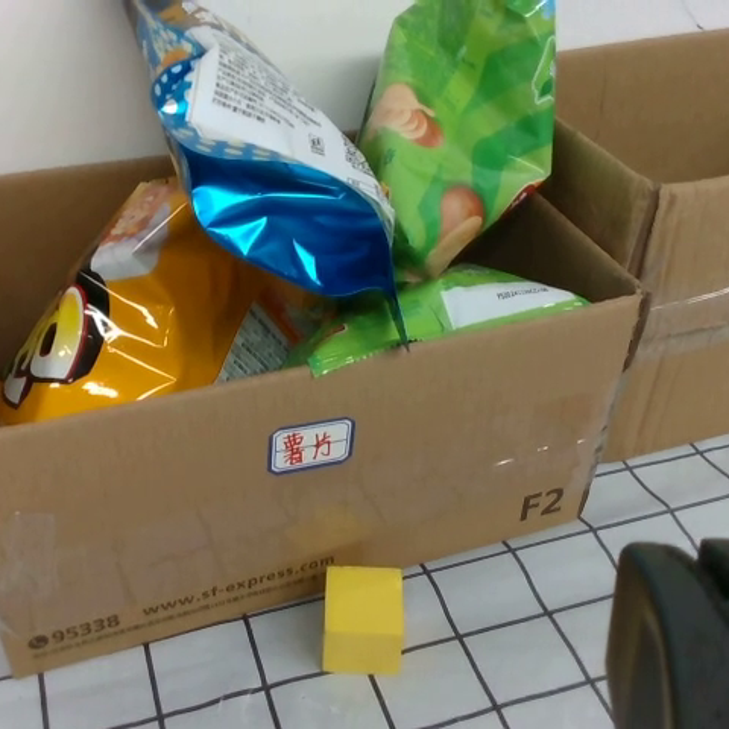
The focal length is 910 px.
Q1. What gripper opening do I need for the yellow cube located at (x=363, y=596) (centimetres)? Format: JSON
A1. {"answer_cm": 3.5}

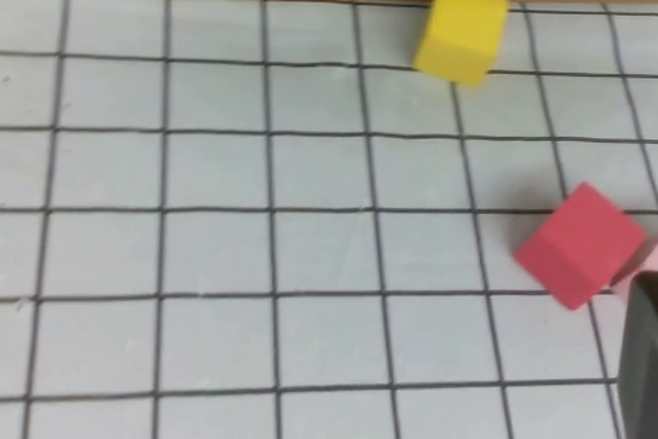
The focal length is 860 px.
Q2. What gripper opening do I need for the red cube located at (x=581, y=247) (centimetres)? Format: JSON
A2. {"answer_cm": 4.7}

